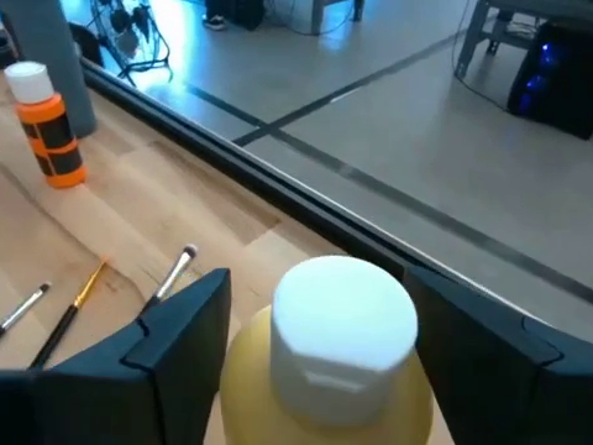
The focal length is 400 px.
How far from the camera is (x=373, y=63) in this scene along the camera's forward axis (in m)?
2.757

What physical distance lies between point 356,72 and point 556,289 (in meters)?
1.819

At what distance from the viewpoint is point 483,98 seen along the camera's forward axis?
2.450 metres

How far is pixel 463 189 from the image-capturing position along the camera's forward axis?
1.780 m

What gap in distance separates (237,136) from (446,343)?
1.990 metres

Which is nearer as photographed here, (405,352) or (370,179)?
(405,352)

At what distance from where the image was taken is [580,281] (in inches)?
56.21

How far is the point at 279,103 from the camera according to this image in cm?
227.6

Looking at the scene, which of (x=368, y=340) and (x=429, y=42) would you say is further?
(x=429, y=42)

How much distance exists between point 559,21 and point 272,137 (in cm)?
162.8

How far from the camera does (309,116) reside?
7.167ft

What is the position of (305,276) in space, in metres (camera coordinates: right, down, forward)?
(0.002, 0.010, 0.079)

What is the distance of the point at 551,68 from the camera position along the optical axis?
83.64 inches

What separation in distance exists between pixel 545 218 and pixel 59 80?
1.813 meters

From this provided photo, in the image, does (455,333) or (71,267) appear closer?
(455,333)

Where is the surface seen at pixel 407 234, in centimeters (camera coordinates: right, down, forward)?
(42.4, 4.4, 155.3)

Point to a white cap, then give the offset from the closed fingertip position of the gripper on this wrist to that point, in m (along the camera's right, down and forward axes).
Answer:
(344, 324), offset (0.000, 0.000, -0.039)

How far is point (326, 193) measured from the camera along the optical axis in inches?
67.11
